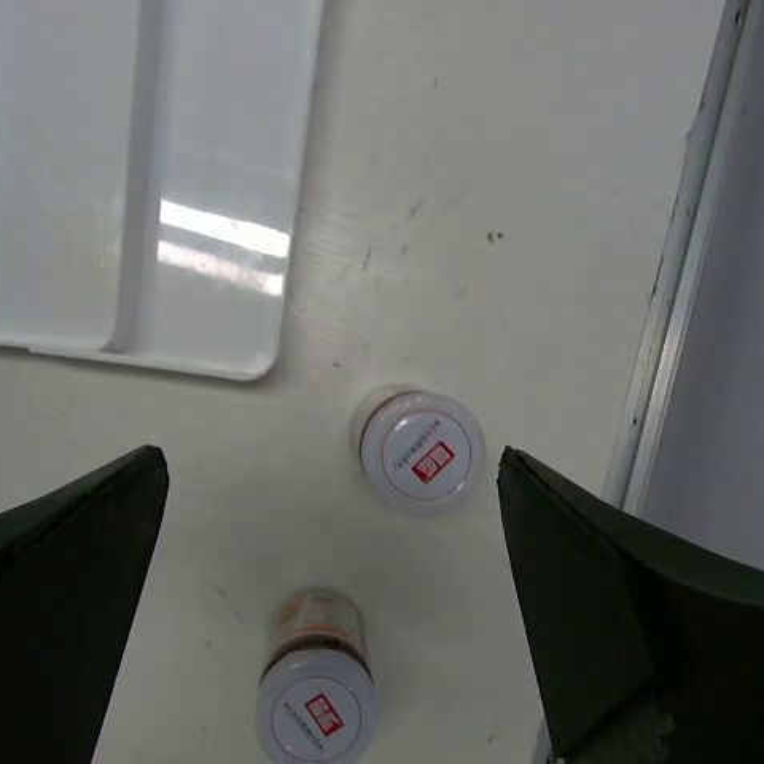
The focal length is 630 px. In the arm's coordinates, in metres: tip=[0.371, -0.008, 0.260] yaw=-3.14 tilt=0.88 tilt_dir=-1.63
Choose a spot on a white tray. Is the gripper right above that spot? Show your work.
White tray: at (77, 167)
Spot straight below the gripper: (320, 413)
Error right in the image ≈ -0.148 m
Error up in the image ≈ 0.147 m
Image right, in the arm's axes = (cos(yaw), sin(yaw)) = (cos(-3.14), sin(-3.14)) = (-1.000, -0.002)
Image up, in the arm's axes = (-sin(yaw), cos(yaw)) = (0.002, -1.000)
Move = error right × image right + error up × image up = -0.148 × (-1.000, -0.002) + 0.147 × (0.002, -1.000) = (0.148, -0.147) m
Goal = tip + move = (0.371, -0.008) + (0.148, -0.147) = (0.519, -0.155) m
Distance to move = √(0.148² + (-0.147)²) = 0.209 m
Lined up (within 0.02 m)? 0.209 ≥ 0.02, so no
